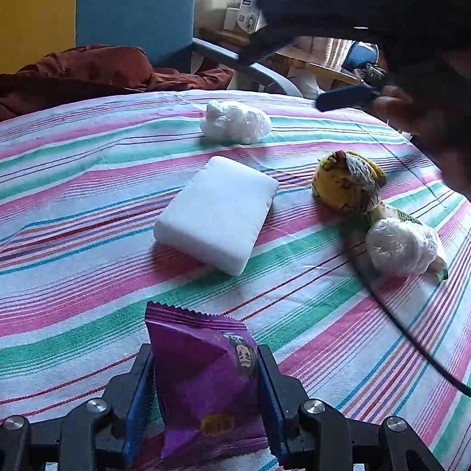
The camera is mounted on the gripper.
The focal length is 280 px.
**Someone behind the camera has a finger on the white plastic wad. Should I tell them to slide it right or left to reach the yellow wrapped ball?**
Right.

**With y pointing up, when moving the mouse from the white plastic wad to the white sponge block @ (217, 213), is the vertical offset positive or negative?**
Negative.

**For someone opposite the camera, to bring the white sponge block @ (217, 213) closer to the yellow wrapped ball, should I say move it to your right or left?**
Left.

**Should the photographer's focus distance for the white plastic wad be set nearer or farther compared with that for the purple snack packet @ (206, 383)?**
Farther.

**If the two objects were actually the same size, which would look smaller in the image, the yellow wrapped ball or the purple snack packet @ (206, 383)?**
The yellow wrapped ball.

